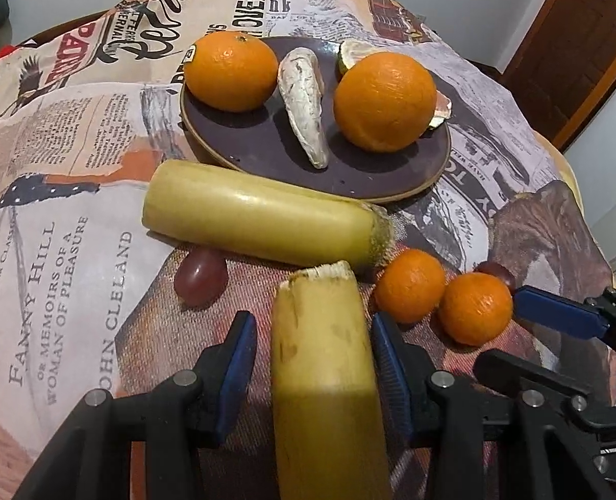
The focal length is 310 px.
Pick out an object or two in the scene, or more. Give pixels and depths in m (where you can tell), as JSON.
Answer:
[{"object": "dark round plate", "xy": [263, 150], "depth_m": 0.178}, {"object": "wooden door", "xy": [606, 7]}, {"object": "newspaper-print cloth", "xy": [34, 196]}]

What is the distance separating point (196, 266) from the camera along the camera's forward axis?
0.12 m

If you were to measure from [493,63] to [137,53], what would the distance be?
97.07 inches

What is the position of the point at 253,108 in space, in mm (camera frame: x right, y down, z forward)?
(-36, -92, 188)

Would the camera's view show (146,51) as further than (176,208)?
Yes

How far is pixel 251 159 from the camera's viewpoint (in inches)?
6.61

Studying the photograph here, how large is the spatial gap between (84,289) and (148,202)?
5.0 centimetres

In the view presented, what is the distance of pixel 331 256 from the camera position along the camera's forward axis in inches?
5.18

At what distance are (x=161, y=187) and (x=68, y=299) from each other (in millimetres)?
67

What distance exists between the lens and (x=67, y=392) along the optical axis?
8.8 cm

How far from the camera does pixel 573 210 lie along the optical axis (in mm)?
251

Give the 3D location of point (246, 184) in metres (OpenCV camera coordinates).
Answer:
(-0.026, -0.027, 0.128)

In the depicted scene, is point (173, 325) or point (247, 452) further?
point (173, 325)

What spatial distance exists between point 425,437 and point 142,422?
0.230 ft

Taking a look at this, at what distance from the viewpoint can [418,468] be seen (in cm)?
10.1

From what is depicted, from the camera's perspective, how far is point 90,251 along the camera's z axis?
121 millimetres

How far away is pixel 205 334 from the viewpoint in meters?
0.12

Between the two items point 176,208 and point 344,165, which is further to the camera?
point 344,165
